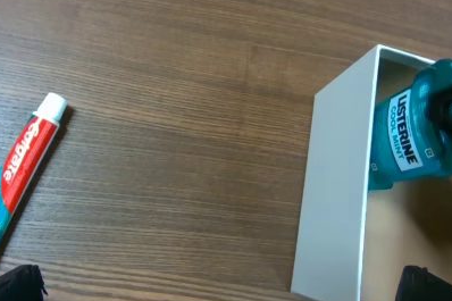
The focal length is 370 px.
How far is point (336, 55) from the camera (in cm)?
37.9
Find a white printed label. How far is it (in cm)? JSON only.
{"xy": [404, 150], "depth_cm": 24.8}
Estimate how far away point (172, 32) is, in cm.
34.6
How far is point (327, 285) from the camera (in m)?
0.253
